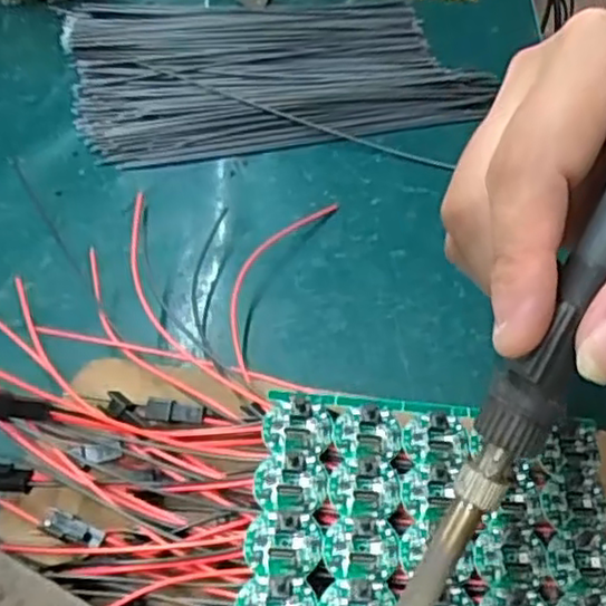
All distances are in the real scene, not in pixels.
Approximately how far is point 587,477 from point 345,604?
0.284ft

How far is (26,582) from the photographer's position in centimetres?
20.5

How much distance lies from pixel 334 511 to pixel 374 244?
13.3cm

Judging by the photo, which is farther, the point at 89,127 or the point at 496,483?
the point at 89,127

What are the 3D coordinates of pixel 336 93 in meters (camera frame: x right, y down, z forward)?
(0.018, -0.105, 0.383)

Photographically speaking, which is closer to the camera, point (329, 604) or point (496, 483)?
point (496, 483)

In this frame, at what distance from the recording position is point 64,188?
1.162 ft

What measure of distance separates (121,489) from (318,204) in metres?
0.154

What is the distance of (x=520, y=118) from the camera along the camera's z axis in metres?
0.177

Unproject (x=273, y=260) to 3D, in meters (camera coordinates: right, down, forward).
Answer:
(-0.011, -0.017, 0.321)

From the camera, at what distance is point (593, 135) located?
0.171 meters

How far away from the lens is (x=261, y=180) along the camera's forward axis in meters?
0.354

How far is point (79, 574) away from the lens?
0.223 meters

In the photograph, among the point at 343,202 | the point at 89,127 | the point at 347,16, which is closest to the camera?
the point at 343,202

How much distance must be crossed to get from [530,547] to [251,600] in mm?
82

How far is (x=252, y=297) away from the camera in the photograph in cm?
30.9

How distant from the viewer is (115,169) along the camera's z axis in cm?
36.2

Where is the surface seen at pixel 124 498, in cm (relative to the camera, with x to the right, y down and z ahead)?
(-5.2, 5.8, 23.7)

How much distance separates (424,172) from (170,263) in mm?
123

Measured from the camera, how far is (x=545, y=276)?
167mm

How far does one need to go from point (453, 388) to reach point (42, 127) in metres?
0.235

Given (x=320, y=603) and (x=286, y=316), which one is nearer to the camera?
(x=320, y=603)

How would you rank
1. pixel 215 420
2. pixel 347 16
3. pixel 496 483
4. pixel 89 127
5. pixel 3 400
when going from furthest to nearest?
pixel 347 16
pixel 89 127
pixel 215 420
pixel 3 400
pixel 496 483
